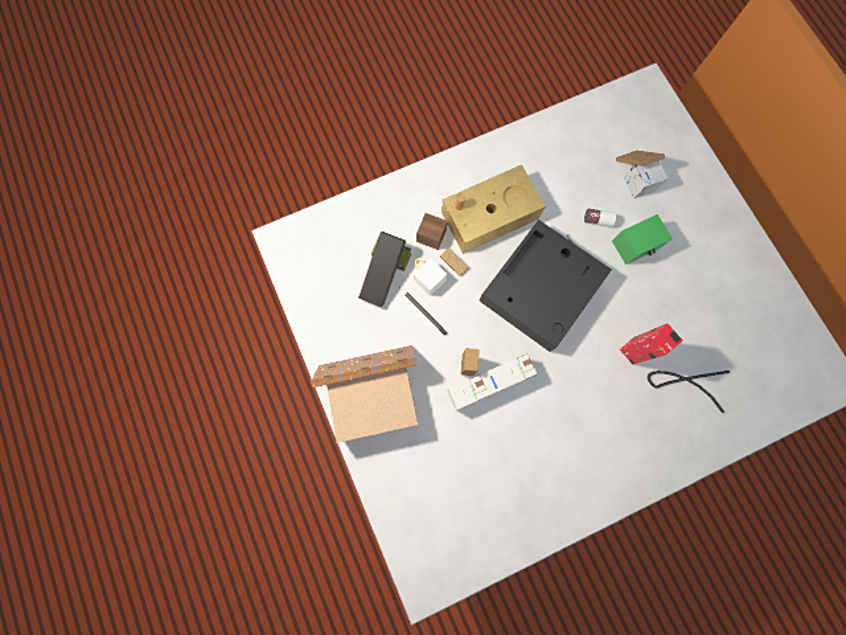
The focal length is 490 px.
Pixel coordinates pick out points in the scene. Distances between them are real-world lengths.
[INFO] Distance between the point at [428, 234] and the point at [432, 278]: 3.1 inches
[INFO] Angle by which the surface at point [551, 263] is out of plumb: 90°
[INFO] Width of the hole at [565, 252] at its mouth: 0.7 inches
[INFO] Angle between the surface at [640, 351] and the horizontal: 90°
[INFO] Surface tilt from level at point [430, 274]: 0°
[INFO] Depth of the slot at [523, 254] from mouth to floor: 0.8 inches
